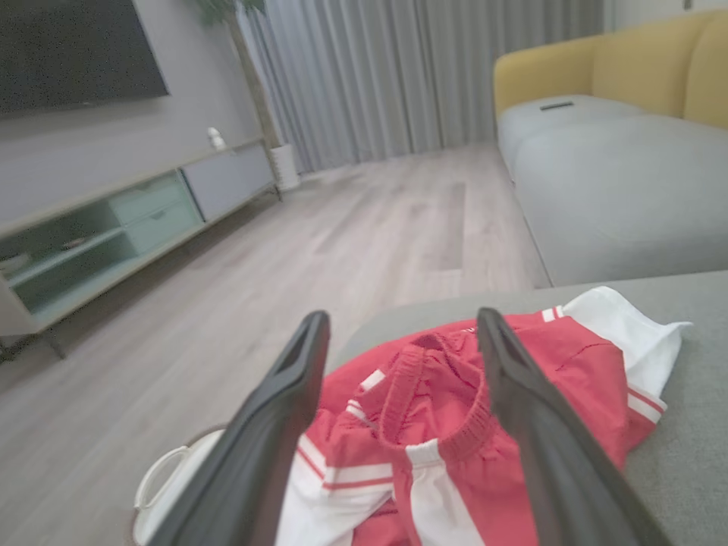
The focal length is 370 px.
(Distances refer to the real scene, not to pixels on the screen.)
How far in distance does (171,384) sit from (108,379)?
293mm

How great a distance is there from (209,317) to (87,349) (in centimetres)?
49.5

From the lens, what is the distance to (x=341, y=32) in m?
3.481

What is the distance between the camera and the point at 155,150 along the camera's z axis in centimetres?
250.2

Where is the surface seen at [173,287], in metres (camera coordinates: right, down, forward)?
(-0.947, 0.072, 1.930)

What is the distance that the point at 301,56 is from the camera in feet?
12.052

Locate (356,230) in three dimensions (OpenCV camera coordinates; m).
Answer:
(-0.039, -0.229, 2.041)

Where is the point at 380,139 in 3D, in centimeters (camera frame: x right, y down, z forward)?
(17.5, -137.0, 384.2)

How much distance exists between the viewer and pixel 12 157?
1735 mm

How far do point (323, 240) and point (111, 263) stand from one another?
102.4 centimetres

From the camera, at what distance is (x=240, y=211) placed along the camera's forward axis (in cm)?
314.9

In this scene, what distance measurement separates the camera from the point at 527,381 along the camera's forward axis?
0.072m

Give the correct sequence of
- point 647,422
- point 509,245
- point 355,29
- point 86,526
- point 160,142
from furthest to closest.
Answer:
point 355,29
point 160,142
point 509,245
point 86,526
point 647,422

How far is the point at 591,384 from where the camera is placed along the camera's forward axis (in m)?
0.220

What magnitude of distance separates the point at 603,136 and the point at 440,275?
2.217ft

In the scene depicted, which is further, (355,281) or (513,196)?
(513,196)

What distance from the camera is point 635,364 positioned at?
0.254m

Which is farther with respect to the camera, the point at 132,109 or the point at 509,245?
the point at 132,109

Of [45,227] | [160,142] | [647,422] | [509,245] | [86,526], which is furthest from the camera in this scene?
[160,142]

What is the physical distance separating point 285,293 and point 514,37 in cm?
313.1

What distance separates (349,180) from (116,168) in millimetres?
1671

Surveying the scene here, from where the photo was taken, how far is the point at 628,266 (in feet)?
1.888
